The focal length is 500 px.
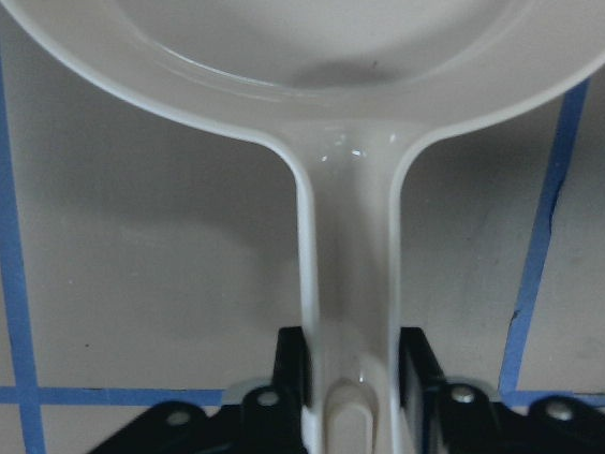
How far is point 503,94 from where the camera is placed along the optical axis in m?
0.15

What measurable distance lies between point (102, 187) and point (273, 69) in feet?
0.28

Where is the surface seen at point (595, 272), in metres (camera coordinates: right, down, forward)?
(0.143, 0.022, 0.240)

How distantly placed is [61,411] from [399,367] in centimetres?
17.9

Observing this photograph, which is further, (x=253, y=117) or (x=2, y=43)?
(x=2, y=43)

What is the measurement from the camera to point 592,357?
0.838ft

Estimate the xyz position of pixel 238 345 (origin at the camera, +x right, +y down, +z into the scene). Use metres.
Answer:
(-0.030, 0.056, 0.238)

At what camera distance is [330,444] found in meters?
0.16

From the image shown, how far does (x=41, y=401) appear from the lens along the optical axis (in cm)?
24.1

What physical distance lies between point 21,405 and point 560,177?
0.27 meters

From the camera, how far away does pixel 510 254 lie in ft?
0.77

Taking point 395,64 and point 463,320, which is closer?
point 395,64

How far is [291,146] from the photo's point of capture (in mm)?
150

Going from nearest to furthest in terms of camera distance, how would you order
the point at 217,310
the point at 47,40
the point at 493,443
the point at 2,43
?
the point at 493,443
the point at 47,40
the point at 2,43
the point at 217,310

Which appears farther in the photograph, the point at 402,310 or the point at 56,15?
the point at 402,310

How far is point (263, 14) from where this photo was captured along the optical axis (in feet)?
0.62

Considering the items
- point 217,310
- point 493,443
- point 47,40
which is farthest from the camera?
point 217,310

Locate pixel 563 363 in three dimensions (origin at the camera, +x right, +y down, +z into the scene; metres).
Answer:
(0.135, 0.071, 0.255)

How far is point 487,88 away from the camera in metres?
0.17

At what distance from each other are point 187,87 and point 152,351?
125 mm

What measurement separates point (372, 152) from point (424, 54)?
0.07 metres

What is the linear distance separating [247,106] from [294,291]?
9.2cm

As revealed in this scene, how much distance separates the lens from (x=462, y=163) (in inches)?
8.62
